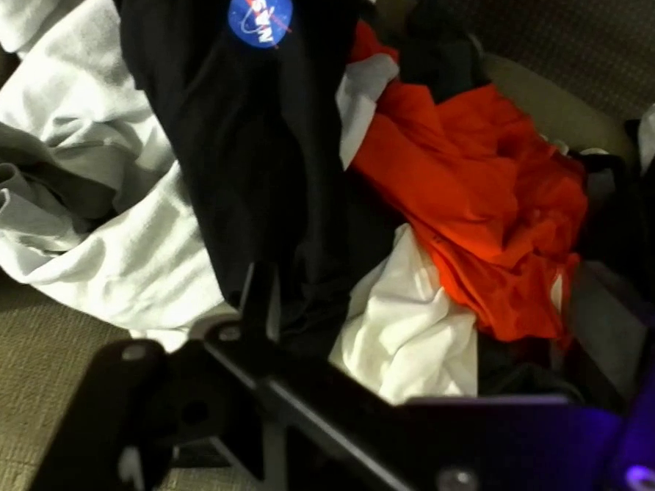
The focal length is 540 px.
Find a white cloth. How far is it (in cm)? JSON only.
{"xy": [404, 350], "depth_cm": 53.2}
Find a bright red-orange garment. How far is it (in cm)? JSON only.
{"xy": [457, 161], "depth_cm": 58.3}
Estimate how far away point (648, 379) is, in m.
0.094
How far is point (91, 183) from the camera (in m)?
0.532
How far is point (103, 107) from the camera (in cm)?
52.7
